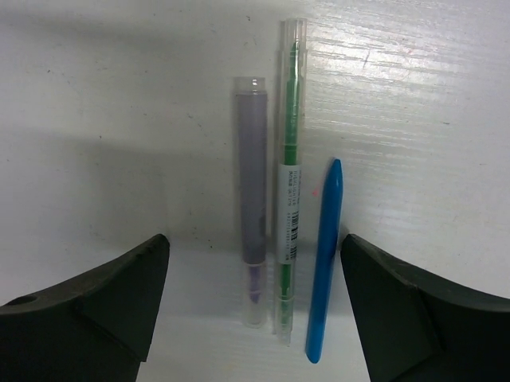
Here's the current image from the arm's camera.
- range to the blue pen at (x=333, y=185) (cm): 13.7
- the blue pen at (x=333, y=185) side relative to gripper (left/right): right
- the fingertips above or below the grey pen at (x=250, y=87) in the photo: below
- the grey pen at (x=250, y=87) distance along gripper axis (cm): 3.2
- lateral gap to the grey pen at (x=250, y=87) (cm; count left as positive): 0.1
